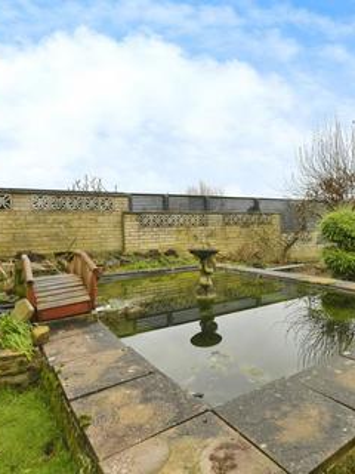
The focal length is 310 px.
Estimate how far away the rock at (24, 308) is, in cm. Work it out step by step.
Edges: (22, 298), (22, 321)
Actual size ~ 23.0 cm
Size in the image = 321 - 298 = 23 px
Depth = focal length * actual size / size in the image = 310 * 23.0 / 23 = 310.0 cm
